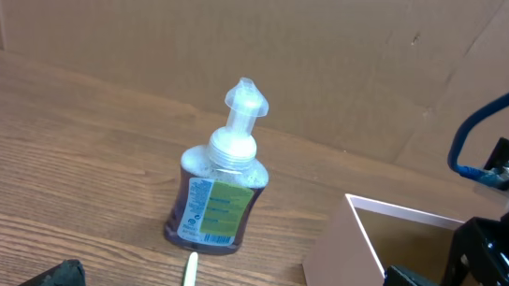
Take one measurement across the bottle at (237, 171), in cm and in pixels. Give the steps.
True size ≈ 7.7 cm
Endpoints: (186, 150), (266, 184)
Apparent size = √((266 − 186)² + (184 − 150)²) = 87 px
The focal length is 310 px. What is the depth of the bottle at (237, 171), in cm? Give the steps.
Depth = focal length × true size / apparent size = 310 × 7.7 / 87 = 27.4 cm
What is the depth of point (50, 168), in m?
0.34
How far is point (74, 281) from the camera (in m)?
0.09
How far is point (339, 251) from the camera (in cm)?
26.7
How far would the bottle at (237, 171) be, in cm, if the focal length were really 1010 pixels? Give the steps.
Depth = focal length × true size / apparent size = 1010 × 7.7 / 87 = 89.4 cm
